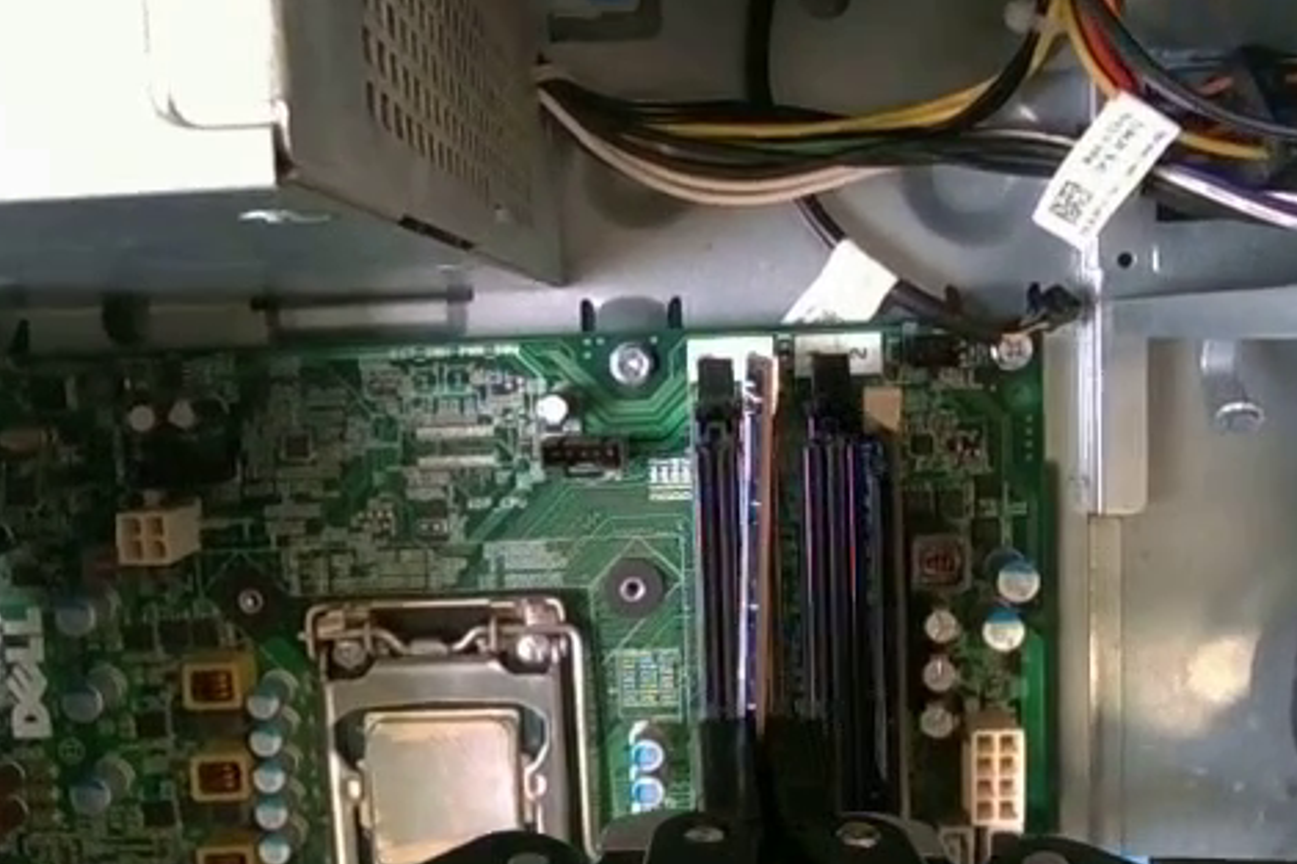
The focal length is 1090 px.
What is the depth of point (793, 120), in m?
0.205
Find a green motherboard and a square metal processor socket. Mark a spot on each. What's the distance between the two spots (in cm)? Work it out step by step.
Green motherboard: pixel (216, 636), depth: about 21.3 cm
Square metal processor socket: pixel (442, 771), depth: about 21.1 cm
Offset in the image plane: about 5.2 cm
Depth offset = 21.3 - 21.1 = 0.2 cm
Total distance = sqrt(offset in the image plane^2 + depth offset^2) = sqrt(5.2^2 + 0.2^2) = 5.2 cm
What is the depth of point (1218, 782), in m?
0.232
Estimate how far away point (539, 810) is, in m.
0.211
